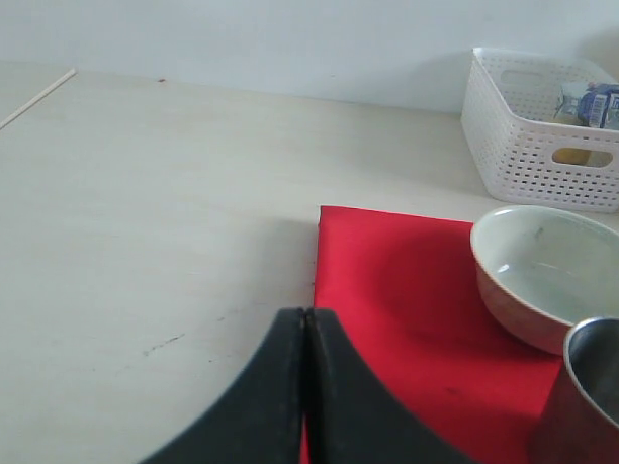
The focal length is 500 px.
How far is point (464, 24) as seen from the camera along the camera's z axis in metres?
0.58

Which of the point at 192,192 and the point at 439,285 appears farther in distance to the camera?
the point at 192,192

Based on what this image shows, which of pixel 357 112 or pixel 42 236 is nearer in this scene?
pixel 42 236

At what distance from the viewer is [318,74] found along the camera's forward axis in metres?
0.64

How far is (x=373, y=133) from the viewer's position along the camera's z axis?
59.0cm

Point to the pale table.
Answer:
(135,245)

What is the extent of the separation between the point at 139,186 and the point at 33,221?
9.2 centimetres

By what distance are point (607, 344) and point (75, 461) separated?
277 millimetres

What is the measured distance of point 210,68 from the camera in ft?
2.12

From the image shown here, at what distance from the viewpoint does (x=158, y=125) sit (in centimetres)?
56.1

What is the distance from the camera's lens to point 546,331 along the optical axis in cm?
31.3

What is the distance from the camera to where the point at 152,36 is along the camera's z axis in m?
0.63

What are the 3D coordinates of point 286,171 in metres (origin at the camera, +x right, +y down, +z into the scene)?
(-0.023, -0.062, 0.505)

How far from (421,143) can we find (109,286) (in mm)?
380

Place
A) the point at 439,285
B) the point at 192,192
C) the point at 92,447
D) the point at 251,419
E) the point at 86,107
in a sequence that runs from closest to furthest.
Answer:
the point at 251,419 < the point at 92,447 < the point at 439,285 < the point at 192,192 < the point at 86,107

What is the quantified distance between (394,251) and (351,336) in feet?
0.32

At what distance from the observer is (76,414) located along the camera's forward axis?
28.0 centimetres

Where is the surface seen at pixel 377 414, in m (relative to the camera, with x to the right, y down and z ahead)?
(0.010, 0.027, 0.075)
